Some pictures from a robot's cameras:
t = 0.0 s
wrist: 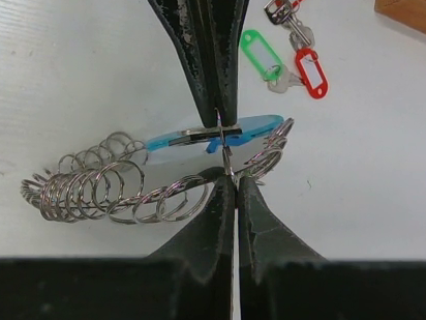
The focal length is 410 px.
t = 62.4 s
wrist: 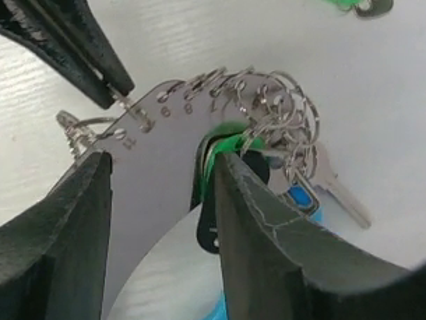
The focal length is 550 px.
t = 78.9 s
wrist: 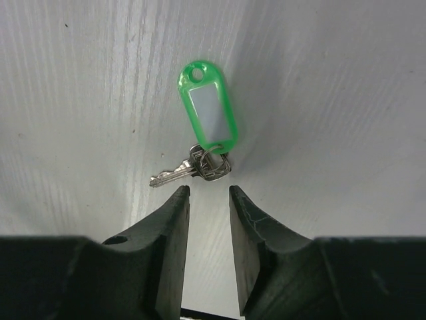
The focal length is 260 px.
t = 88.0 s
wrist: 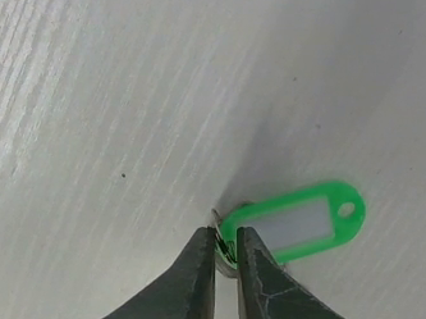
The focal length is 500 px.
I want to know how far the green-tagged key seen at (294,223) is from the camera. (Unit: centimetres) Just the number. 16.0
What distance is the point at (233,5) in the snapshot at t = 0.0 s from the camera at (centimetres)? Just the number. 10.6
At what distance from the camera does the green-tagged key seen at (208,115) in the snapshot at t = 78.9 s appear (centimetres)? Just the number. 13.4
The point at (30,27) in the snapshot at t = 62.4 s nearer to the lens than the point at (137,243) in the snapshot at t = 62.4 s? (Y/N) Y
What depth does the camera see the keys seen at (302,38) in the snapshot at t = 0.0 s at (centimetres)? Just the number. 34.8
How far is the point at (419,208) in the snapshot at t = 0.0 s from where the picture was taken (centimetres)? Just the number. 41.2
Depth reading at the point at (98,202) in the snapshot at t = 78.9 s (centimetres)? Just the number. 17.5
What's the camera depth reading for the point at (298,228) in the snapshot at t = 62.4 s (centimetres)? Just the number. 9.5
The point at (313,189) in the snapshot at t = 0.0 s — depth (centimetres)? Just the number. 36.2
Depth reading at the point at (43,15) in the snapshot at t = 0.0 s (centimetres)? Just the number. 27.7
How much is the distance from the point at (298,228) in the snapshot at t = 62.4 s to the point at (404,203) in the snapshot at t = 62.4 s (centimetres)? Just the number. 18.9
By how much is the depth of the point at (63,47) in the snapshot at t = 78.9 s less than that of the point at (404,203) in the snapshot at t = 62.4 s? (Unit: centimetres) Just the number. 14.5
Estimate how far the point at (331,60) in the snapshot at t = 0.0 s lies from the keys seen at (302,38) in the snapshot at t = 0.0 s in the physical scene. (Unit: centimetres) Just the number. 3.8
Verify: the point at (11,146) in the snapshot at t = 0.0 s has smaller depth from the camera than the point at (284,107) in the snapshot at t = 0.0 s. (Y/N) Y
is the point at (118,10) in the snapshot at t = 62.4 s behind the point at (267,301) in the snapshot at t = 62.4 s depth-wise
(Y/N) Y
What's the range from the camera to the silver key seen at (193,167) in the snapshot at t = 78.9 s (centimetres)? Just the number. 15.2
